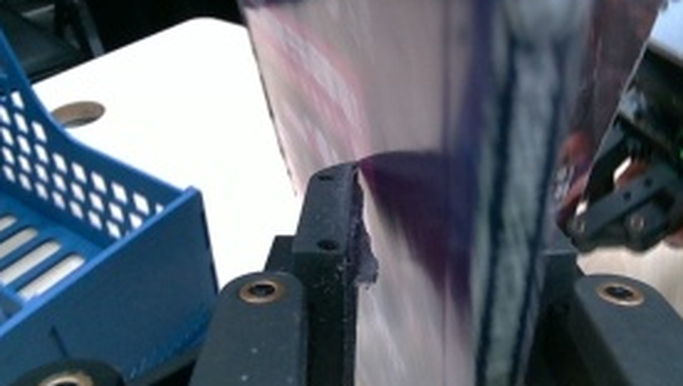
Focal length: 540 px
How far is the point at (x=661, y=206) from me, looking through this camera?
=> 214 mm
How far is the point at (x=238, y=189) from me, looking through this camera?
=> 413 mm
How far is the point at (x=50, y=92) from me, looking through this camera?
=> 528 mm
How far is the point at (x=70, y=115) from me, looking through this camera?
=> 510 mm
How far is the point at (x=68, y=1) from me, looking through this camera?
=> 1146 mm
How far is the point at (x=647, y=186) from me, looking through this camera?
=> 219 mm
